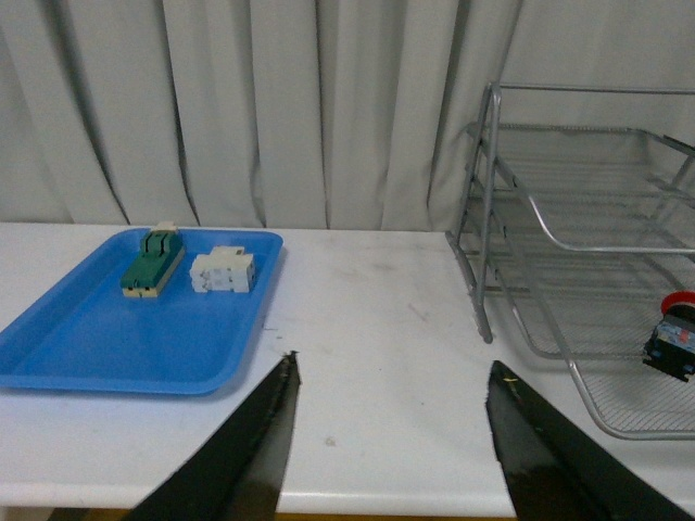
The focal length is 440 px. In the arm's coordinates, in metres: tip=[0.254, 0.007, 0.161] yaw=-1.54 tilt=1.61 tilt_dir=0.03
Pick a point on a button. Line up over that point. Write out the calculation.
Button: at (673, 339)
Where the gripper would land: below the picture
Error right in the picture ≈ 0.249 m
Error up in the picture ≈ 0.186 m
Picture right, in the arm's axes = (cos(yaw), sin(yaw)) = (cos(-1.54), sin(-1.54)) = (0.031, -1.000)
Picture up, in the arm's axes = (-sin(yaw), cos(yaw)) = (1.000, 0.031)
Move = error right × picture right + error up × picture up = 0.249 × (0.031, -1.000) + 0.186 × (1.000, 0.031) = (0.194, -0.243) m
New position = tip + move = (0.254, 0.007) + (0.194, -0.243) = (0.448, -0.236) m
Distance to move = √(0.194² + (-0.243)²) = 0.311 m
Lined up already (within 0.02 m)? 0.311 ≥ 0.02, so no
